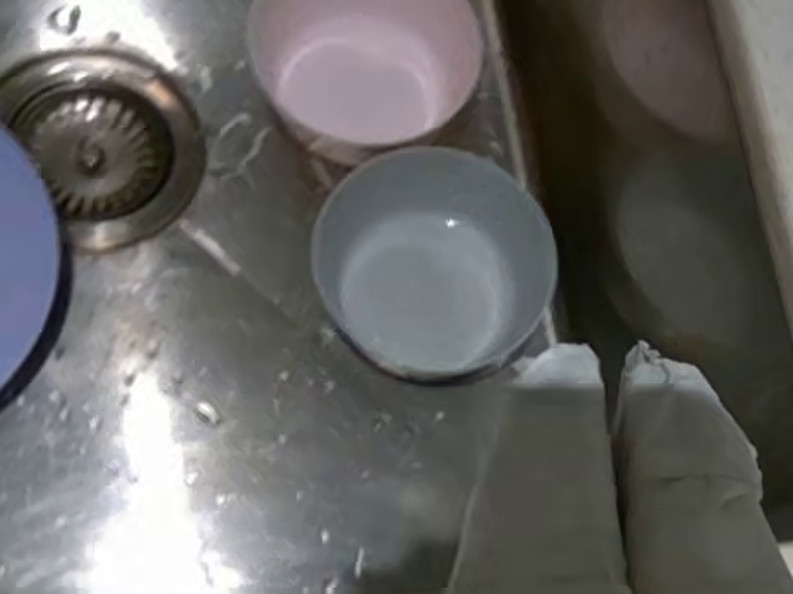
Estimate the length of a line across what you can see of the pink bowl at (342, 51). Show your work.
True size ≈ 12.4 cm
Edge pixels: (259, 80), (470, 8)
Size in the image = sqrt((470 - 259)^2 + (80 - 8)^2) = 223 px
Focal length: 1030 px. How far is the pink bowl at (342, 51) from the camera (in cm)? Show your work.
Distance from the camera = focal length * true size / size in the image = 1030 * 12.4 / 223 = 57.3 cm
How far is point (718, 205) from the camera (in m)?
0.405
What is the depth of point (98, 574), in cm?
48.7
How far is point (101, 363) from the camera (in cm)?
52.3
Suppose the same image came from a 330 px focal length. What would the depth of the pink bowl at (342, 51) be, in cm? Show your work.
Distance from the camera = focal length * true size / size in the image = 330 * 12.4 / 223 = 18.3 cm
